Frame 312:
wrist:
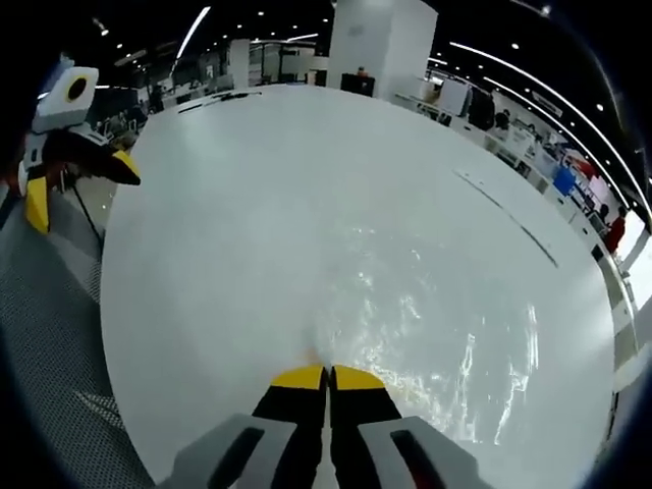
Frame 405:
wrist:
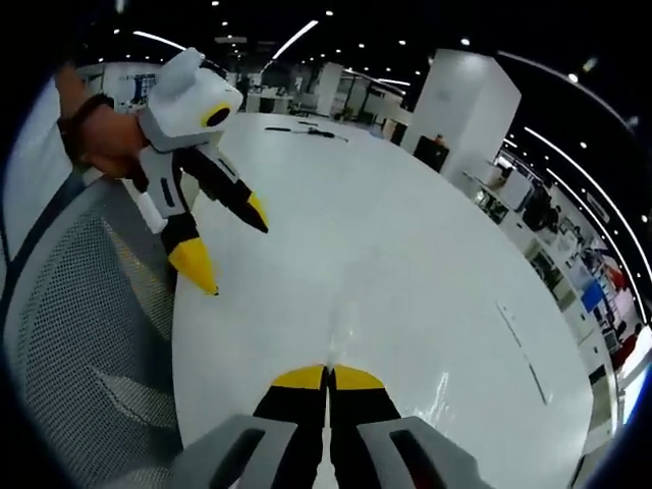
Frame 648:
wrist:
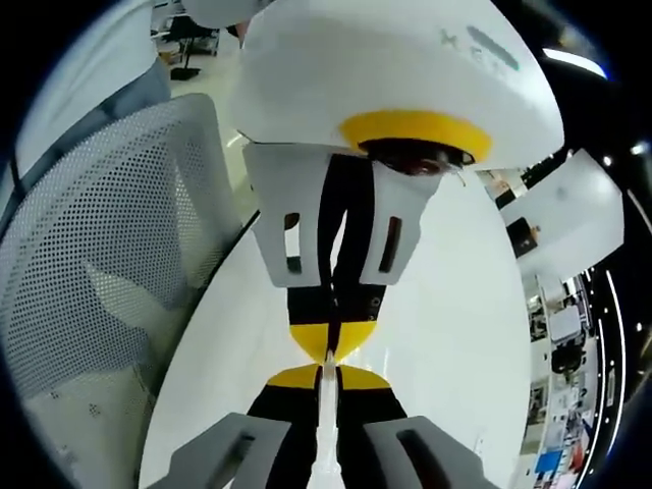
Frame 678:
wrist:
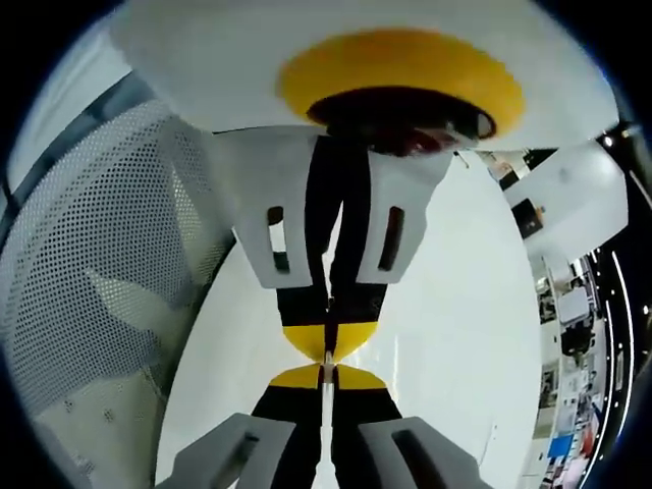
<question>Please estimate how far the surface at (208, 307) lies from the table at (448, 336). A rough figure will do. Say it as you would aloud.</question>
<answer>thirty-four centimetres</answer>
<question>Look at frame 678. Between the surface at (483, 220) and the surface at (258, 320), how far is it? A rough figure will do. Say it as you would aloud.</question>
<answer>seventy-three centimetres</answer>
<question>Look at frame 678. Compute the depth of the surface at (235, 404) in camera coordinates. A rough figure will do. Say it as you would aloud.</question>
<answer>fifteen centimetres</answer>
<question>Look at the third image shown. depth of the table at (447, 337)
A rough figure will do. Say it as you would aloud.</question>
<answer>thirty-three centimetres</answer>
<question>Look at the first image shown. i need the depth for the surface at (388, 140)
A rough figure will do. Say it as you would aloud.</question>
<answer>forty-one centimetres</answer>
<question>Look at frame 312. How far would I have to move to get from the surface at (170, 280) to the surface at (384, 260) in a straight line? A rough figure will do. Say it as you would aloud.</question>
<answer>nineteen centimetres</answer>
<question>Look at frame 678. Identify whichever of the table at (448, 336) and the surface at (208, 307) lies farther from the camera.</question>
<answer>the table at (448, 336)</answer>
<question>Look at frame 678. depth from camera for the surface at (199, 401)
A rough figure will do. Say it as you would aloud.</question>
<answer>fourteen centimetres</answer>
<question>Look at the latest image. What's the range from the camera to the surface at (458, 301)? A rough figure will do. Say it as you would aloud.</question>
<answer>thirty-four centimetres</answer>
